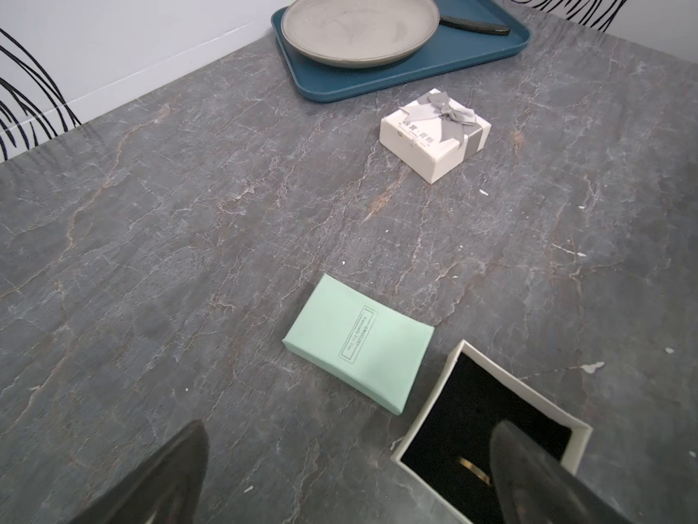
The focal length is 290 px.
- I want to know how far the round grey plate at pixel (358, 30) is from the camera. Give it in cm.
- 39.3 cm
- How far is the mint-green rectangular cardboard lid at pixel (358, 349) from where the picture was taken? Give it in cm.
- 17.6 cm
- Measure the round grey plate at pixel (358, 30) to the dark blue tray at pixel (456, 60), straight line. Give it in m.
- 0.139 m
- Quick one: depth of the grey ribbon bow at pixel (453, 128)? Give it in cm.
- 27.4 cm
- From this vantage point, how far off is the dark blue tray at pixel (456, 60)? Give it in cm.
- 35.2 cm
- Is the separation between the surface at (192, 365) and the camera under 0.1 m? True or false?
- false
